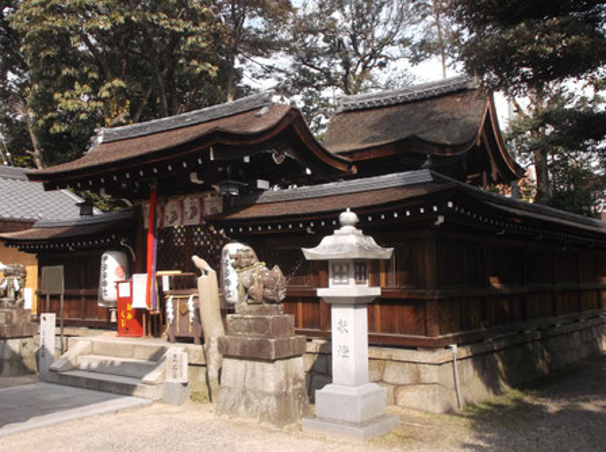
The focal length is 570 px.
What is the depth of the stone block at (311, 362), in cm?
1026.6
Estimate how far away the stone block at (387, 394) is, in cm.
931.2
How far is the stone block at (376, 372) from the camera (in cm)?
957.8
